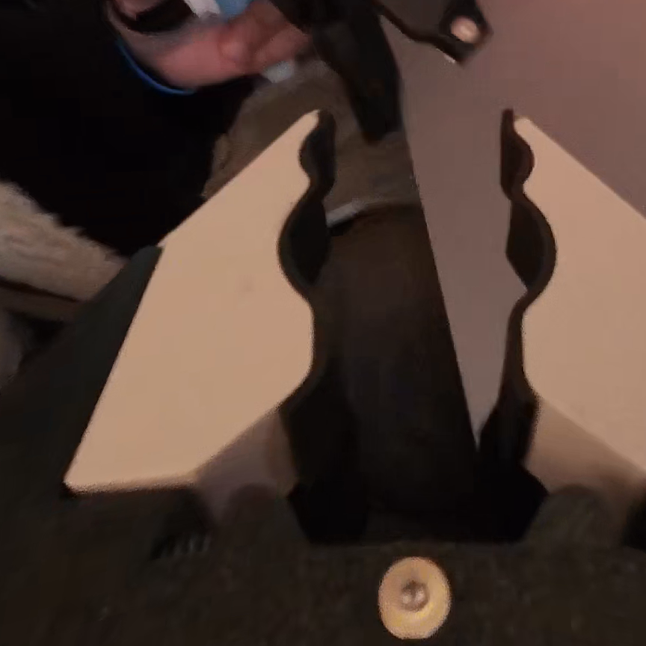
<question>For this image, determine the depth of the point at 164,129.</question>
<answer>approx. 0.39 meters</answer>
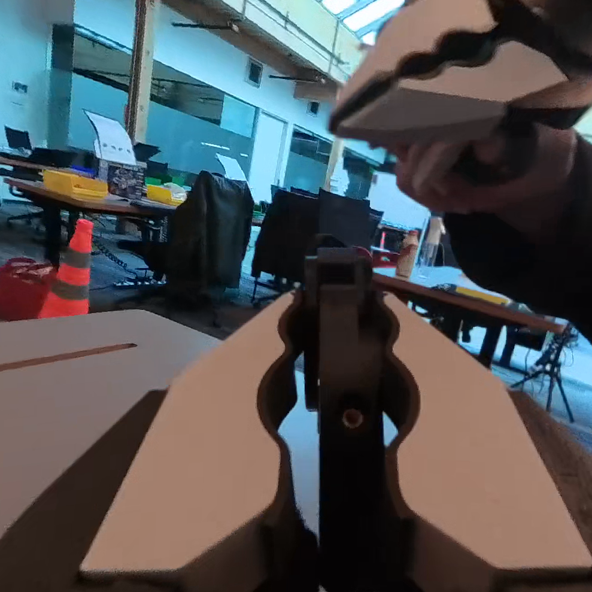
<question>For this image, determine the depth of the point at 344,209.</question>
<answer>approx. 2.43 meters</answer>
